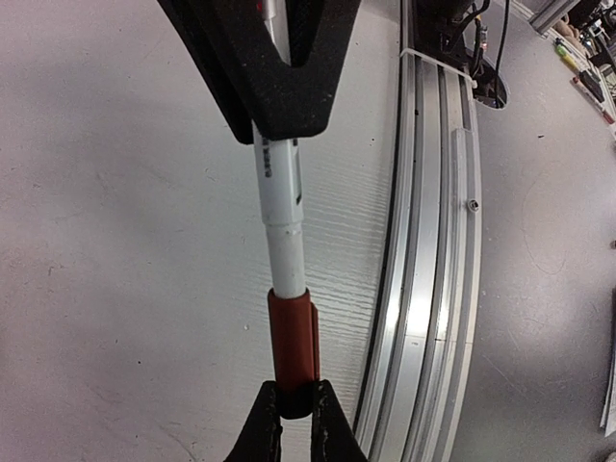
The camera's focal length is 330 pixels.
1. Work out how far the surface at x=421, y=268 is from the camera's viewpoint. [millimeters] A rough figure will do. Answer in JSON.
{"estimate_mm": 250}
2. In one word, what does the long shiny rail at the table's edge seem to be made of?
Metal
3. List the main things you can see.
Marker, black gripper fingers, tabletop, rail, cables, pens
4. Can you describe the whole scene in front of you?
A white marker with a red cap is held between black gripper fingers at the top and bottom of the view, above a pale, scuffed tabletop. A silvery rail runs along the right side of the table. Beyond it is a grey surface with a few colourful pens or markers in the far corner.
5. what is distance of the red cap at x=293, y=351 to the camera
[millimeters] A rough figure will do. Answer in JSON.
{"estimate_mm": 81}
